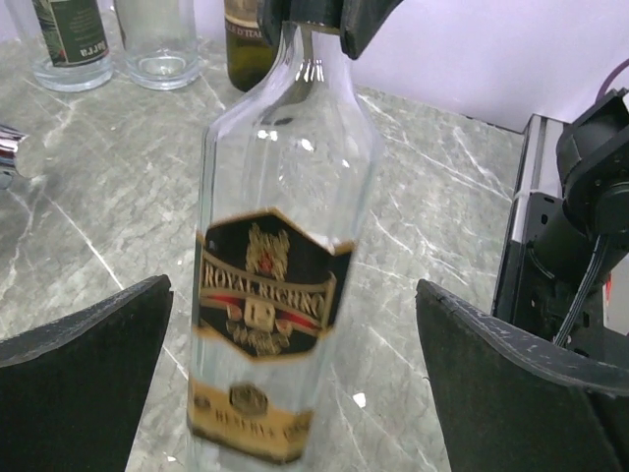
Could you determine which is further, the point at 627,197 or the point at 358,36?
the point at 627,197

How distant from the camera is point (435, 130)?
0.539m

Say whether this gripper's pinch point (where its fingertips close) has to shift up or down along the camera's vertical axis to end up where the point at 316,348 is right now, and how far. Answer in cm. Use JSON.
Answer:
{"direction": "down", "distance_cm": 2.8}

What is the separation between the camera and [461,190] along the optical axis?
462 millimetres

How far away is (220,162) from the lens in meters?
0.152

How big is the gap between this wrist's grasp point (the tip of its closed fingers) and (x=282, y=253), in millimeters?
15

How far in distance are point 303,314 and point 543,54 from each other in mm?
543

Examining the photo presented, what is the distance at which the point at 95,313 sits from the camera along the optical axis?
10.4 cm

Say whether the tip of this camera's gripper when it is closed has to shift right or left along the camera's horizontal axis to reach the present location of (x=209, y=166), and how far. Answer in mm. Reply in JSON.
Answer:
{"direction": "left", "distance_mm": 31}

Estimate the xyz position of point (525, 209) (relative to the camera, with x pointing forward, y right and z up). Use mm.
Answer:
(441, 219, 27)

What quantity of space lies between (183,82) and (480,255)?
1.387 feet

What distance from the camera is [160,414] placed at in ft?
0.884

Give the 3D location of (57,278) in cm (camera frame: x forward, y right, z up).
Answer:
(33.2, -20.4, -3.4)

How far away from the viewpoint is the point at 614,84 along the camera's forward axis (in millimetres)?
529

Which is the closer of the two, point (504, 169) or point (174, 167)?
point (174, 167)

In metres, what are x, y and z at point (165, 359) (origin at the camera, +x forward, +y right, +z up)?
(0.295, -0.104, -0.087)

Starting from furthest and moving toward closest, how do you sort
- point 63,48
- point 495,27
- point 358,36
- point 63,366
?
1. point 495,27
2. point 63,48
3. point 358,36
4. point 63,366

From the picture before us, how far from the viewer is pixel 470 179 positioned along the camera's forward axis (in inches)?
18.76

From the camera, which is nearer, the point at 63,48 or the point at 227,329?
the point at 227,329

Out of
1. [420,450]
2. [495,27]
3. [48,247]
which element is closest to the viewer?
[420,450]

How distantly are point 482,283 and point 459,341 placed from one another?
11.35 inches

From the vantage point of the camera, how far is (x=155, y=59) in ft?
1.732

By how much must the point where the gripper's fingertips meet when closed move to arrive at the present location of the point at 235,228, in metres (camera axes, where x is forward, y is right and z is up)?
(0.008, -0.021, 0.021)

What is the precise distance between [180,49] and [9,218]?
0.289m

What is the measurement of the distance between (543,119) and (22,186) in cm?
63.5

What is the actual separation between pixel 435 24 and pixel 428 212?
297mm

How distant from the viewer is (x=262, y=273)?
162mm
